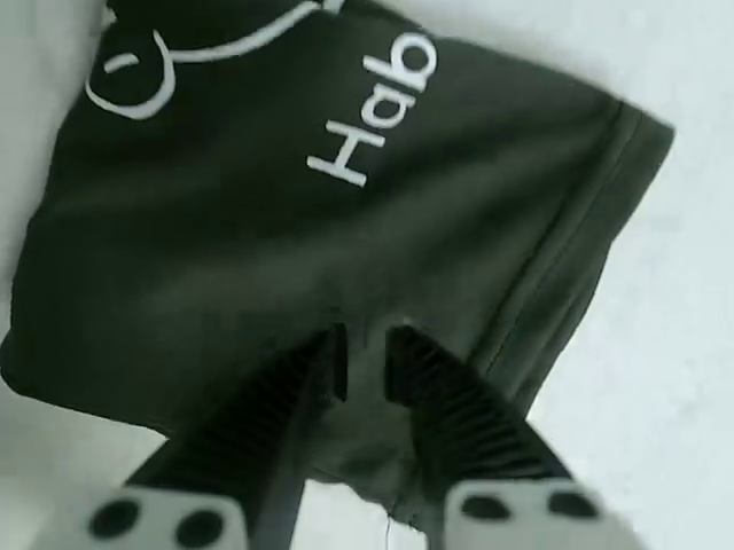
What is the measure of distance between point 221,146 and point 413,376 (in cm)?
9.6

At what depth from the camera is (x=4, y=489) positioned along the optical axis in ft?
0.676

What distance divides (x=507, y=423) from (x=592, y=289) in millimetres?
109

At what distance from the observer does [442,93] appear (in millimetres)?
161

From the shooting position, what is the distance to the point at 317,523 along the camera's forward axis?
0.218 meters

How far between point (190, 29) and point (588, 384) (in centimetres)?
18.8

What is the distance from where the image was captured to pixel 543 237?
17.3 centimetres

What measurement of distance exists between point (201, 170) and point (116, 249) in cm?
3.6

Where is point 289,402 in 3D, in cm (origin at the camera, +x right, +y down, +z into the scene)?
(-1.8, 2.6, 10.8)

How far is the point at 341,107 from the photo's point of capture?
0.160m

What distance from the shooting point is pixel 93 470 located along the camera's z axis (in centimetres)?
20.5

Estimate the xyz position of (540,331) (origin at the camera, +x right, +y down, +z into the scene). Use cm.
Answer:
(5.7, 2.0, 18.1)

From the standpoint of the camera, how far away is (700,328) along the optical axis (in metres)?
0.202

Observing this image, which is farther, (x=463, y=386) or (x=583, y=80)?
(x=583, y=80)

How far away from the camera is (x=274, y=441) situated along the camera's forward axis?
96 mm

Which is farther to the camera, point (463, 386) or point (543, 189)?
point (543, 189)

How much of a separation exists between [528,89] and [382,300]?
3.23 inches

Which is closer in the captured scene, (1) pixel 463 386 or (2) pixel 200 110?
(1) pixel 463 386

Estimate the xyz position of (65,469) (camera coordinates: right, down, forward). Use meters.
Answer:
(-0.124, 0.077, 0.205)

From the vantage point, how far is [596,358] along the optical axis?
20.3 cm

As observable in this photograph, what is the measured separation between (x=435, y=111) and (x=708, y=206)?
0.108 meters
